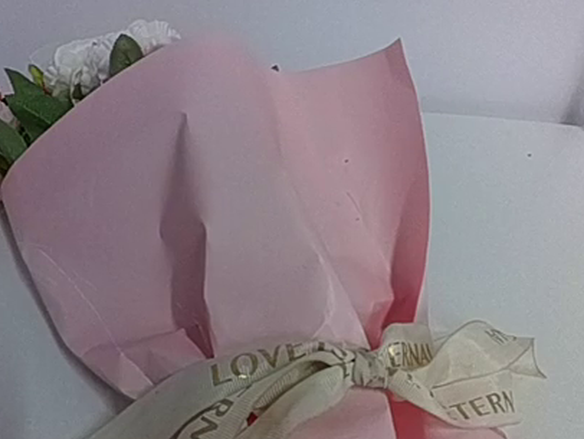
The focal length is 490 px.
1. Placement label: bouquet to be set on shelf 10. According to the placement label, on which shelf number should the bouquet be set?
Shelf 10
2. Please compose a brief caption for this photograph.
Wrapped bouquet with a printed ribbon
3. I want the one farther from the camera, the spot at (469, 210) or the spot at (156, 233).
the spot at (469, 210)
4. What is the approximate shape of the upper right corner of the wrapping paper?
A pointed tip
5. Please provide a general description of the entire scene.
A bouquet wrapped in pink paper rests against a pale, plain background. White flowers and green leaves emerge from the wrapping at the upper left. A cream ribbon with gold lettering is tied around the lower part of the wrapping.
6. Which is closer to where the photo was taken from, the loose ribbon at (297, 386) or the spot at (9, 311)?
the loose ribbon at (297, 386)
